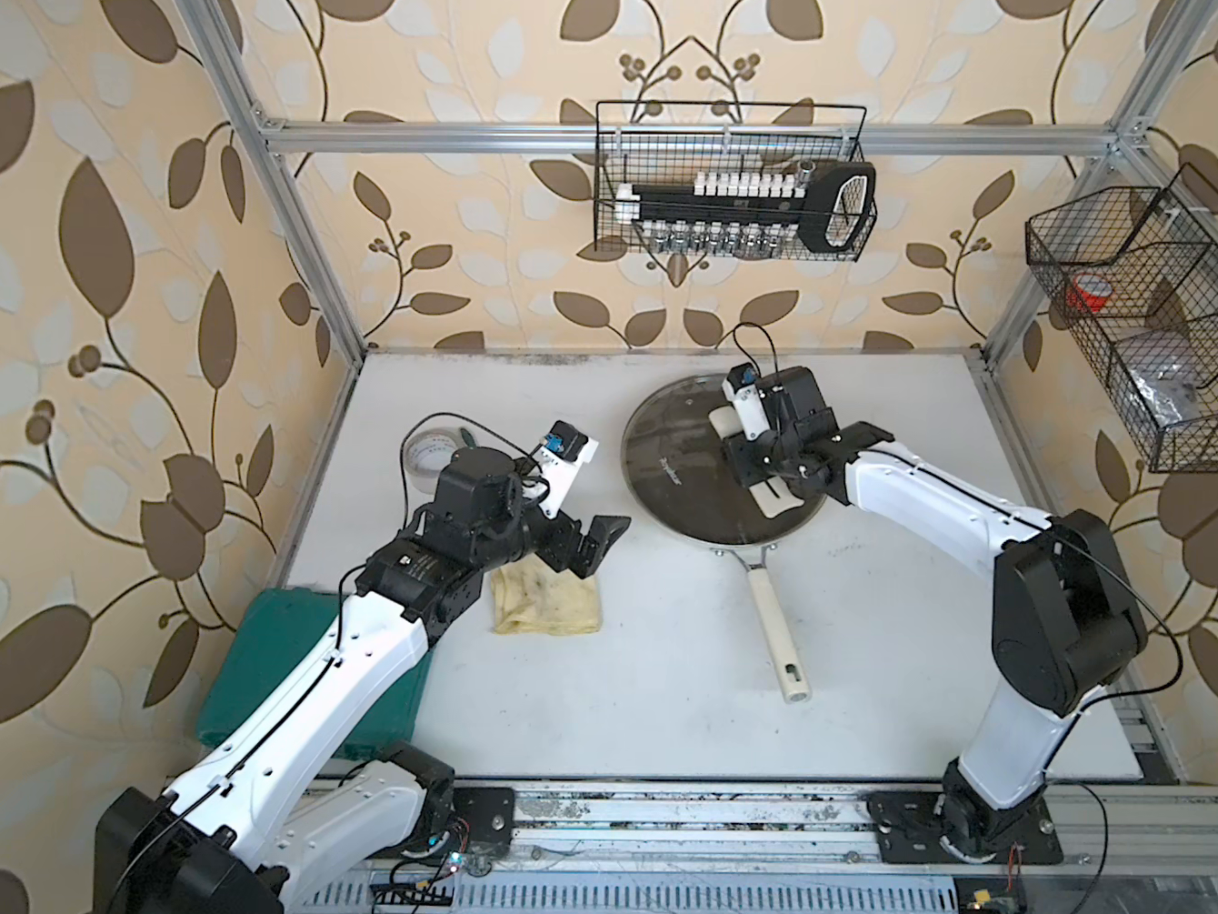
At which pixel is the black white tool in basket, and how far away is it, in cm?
(723, 209), 84.7 cm
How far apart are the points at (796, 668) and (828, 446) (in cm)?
26.4
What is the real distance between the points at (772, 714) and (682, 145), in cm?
76.3
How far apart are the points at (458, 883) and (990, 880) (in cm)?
57.4
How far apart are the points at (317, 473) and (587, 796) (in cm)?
67.6
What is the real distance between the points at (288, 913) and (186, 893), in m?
0.10
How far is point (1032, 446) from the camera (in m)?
1.16
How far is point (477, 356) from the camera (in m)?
1.23
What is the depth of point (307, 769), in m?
0.45
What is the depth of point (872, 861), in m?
0.74
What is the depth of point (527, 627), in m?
0.88
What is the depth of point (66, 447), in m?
0.64
